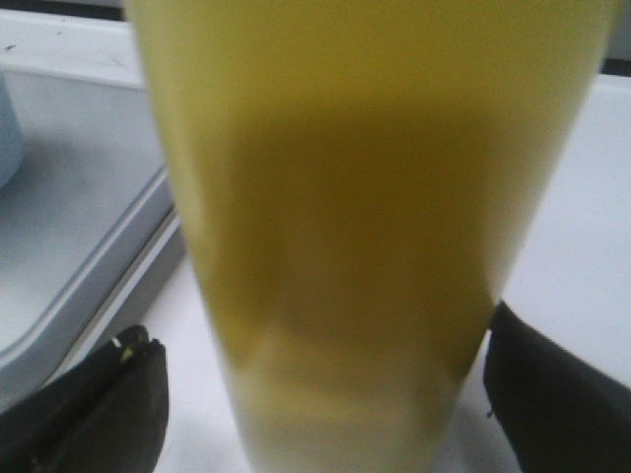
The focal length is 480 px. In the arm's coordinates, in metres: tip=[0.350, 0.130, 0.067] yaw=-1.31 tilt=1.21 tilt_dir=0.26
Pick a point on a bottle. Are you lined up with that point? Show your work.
Bottle: pixel (346, 197)
Spot straight below the gripper: (327, 459)
Gap right in the image: about 0.003 m
Gap up in the image: about -0.015 m, ignoring height (the point only appears above the landing spot because of the viewpoint)
Image right, in the arm's axes = (cos(yaw), sin(yaw)) = (cos(-1.31), sin(-1.31)) = (0.258, -0.966)
Image up, in the arm's axes = (-sin(yaw), cos(yaw)) = (0.966, 0.258)
Move = gap right * image right + gap up * image up = 0.003 * (0.258, -0.966) + (-0.015) * (0.966, 0.258) = (-0.014, -0.007) m
Goal = tip + move = (0.350, 0.130) + (-0.014, -0.007) = (0.336, 0.123) m
Distance to move = sqrt((-0.014)^2 + (-0.007)^2) = 0.016 m
Lined up (within 0.02 m)? 0.016 < 0.02, so yes
